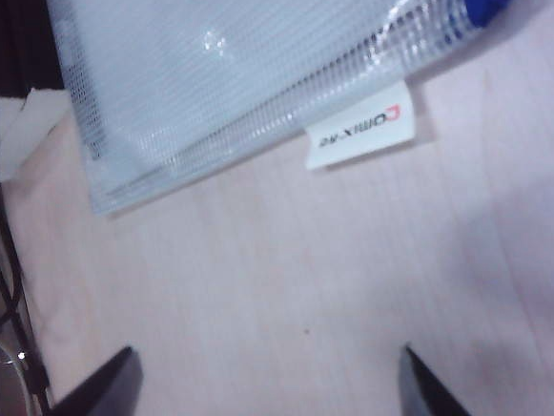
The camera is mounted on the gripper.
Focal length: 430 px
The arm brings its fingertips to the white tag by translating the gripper 25 mm to the right, 30 mm up and 56 mm forward.
